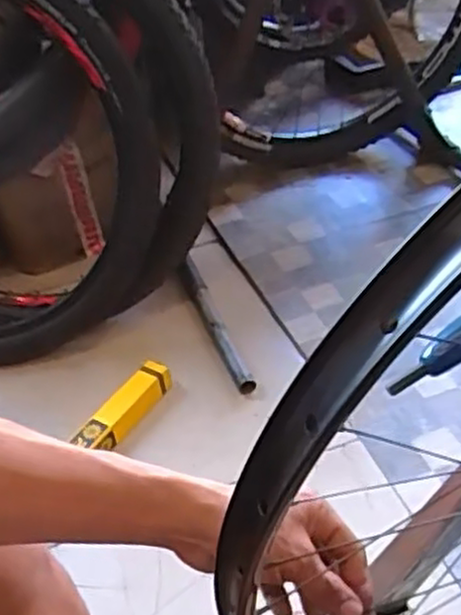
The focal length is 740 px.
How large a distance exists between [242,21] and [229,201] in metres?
0.362

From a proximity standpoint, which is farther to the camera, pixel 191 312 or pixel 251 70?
pixel 251 70

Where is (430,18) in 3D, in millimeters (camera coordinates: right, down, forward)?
(521, -741, 2085)

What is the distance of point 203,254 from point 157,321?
0.827 feet

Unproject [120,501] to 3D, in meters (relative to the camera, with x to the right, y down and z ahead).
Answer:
(-0.064, 0.112, 0.411)

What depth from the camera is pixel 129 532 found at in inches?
16.89

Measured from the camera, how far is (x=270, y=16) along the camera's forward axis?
5.296ft

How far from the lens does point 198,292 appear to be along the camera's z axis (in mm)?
1392

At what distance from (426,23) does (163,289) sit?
116.1cm

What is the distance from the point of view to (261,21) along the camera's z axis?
5.396ft

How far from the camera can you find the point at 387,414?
1175 mm

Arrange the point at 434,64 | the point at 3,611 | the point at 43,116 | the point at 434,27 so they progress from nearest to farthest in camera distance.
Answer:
the point at 3,611, the point at 43,116, the point at 434,64, the point at 434,27

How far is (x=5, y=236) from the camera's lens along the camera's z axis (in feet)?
4.746

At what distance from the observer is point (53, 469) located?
403mm

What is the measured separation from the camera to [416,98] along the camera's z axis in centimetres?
170.9

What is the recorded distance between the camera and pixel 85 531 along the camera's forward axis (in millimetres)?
417

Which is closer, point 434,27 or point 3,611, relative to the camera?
point 3,611

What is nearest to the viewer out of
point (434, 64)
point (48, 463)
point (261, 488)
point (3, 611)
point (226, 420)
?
point (261, 488)

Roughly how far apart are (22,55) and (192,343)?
55.4 cm

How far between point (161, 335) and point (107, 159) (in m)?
0.343

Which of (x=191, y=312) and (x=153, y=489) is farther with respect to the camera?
(x=191, y=312)

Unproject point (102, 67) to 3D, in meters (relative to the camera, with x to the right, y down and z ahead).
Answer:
(-0.200, -0.363, 1.201)

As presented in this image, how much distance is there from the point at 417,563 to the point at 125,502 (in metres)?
0.354
